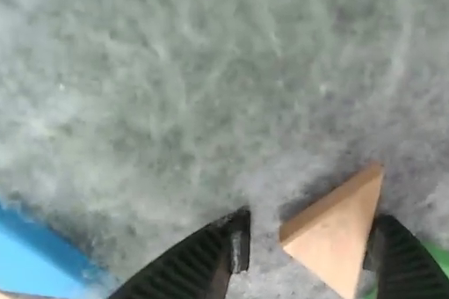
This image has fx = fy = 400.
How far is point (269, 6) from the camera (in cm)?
7.9
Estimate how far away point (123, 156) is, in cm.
10.1
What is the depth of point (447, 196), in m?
0.107
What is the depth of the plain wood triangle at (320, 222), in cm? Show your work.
True span ~ 2.2 cm
Edge pixels: (294, 216), (368, 234)
Apparent span = sqrt((368 - 294)**2 + (234 - 216)**2) = 76 px
Distance from the camera = focal length * true span / apparent span = 400 * 2.2 / 76 = 11.6 cm
